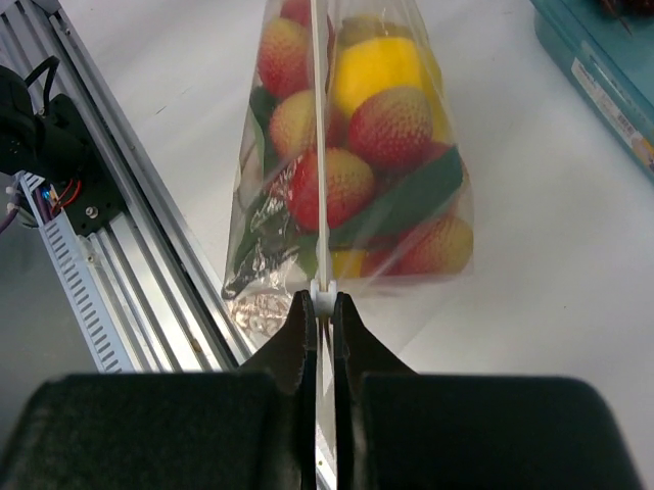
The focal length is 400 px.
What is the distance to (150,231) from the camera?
44.9 centimetres

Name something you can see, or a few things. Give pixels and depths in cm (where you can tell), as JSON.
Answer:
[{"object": "food", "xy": [380, 125], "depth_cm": 18.2}, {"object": "zipper", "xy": [321, 153]}]

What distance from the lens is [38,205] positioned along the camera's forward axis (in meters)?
0.50

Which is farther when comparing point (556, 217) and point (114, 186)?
point (114, 186)

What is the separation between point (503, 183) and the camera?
0.36m

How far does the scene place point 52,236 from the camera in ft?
1.59

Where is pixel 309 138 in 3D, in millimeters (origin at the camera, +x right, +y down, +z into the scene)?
(-9, -48, 172)

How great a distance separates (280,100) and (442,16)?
0.31 m

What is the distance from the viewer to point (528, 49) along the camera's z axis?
0.38 metres

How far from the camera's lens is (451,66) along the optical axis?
393 millimetres

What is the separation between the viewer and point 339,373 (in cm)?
7.9

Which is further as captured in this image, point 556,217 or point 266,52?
point 556,217

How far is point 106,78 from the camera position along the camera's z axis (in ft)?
1.69

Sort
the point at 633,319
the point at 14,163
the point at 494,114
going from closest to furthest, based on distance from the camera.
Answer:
the point at 633,319, the point at 494,114, the point at 14,163

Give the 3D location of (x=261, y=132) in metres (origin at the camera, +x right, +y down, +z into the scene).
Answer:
(-0.033, -0.055, 0.187)

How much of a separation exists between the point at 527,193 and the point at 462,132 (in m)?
0.08

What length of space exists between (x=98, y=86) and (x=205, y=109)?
17.5cm

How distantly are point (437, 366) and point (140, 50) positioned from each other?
1.695 ft
